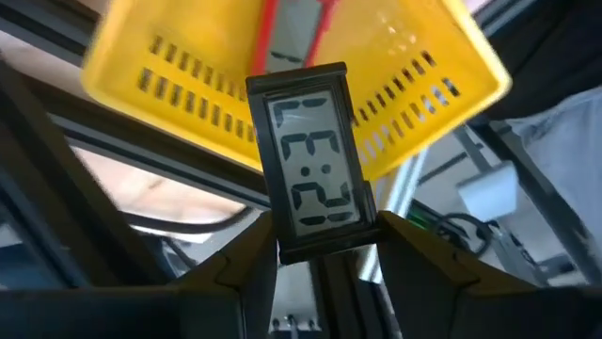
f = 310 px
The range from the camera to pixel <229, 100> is 171 mm.
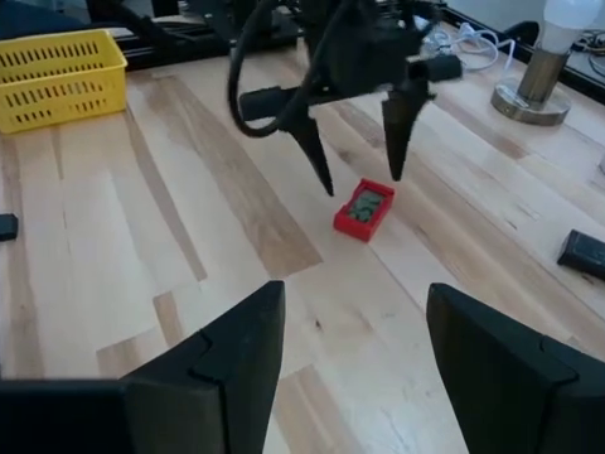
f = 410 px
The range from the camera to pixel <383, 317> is 298 mm.
